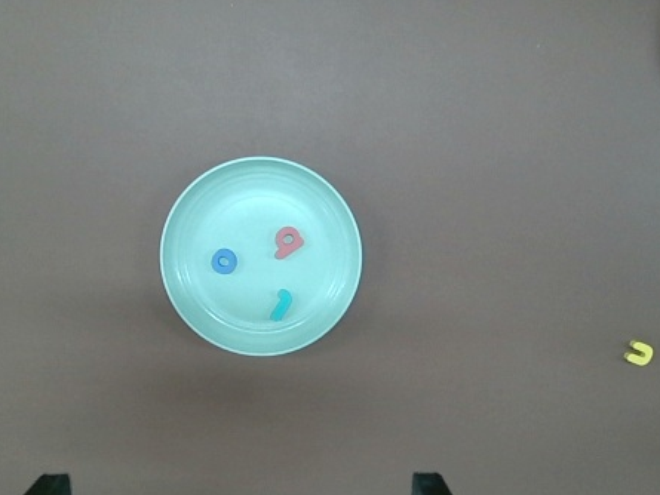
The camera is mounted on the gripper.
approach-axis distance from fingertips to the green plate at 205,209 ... 418 mm
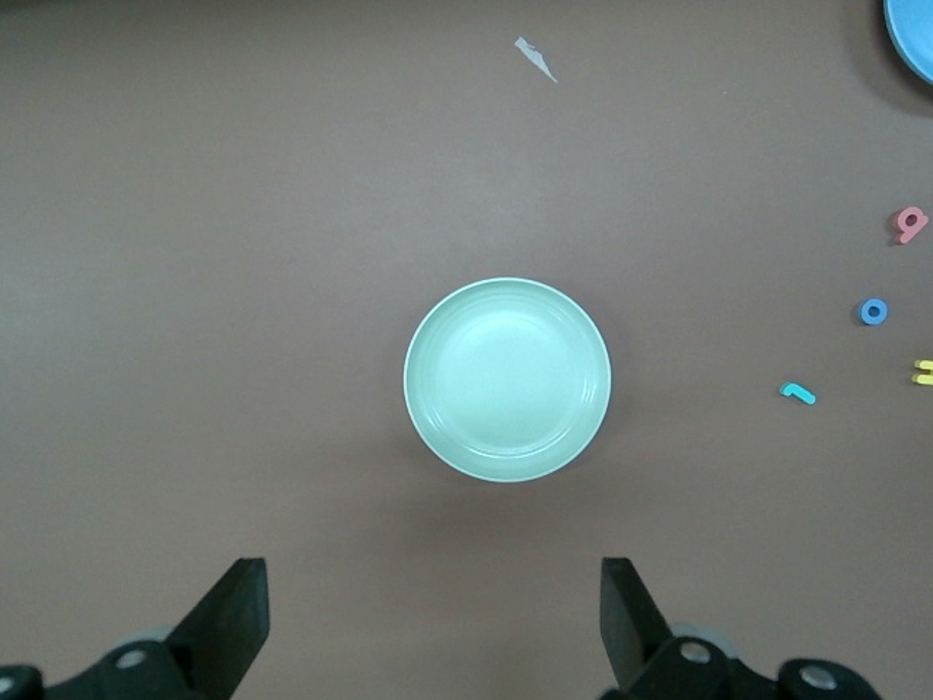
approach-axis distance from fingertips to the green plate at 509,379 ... 398 mm
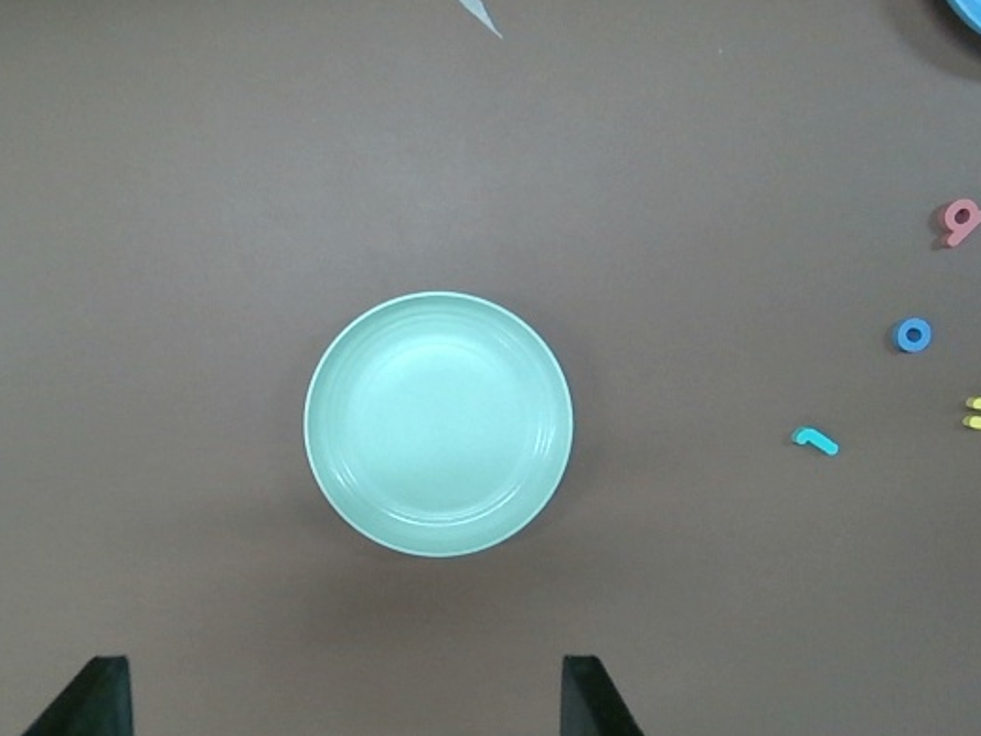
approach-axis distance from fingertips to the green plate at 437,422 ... 396 mm
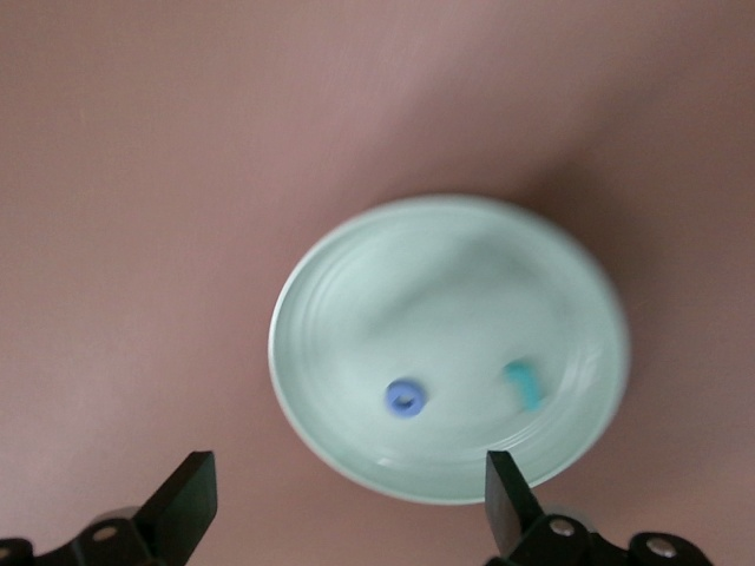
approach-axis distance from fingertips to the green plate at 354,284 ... 106 mm
